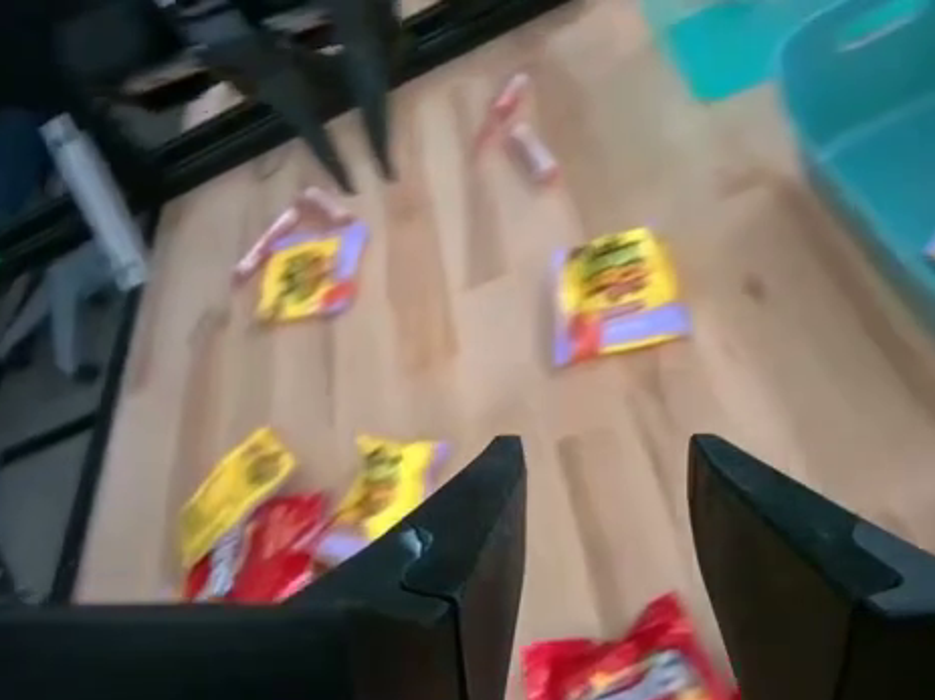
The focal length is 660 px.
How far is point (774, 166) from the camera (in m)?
0.388
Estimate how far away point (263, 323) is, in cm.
47.6
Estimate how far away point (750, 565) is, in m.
0.082
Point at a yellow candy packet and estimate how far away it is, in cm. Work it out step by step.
Location: (247, 477)
Edge pixels: (181, 538), (281, 444)
Size in the image = √((281 − 181)² + (538 − 444)²) = 137 px
Real size ≈ 7.9 cm
Depth = focal length × real size ÷ size in the image = 660 × 7.9 ÷ 137 = 38.1 cm
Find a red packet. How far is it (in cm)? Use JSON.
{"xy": [641, 678], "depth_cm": 25.0}
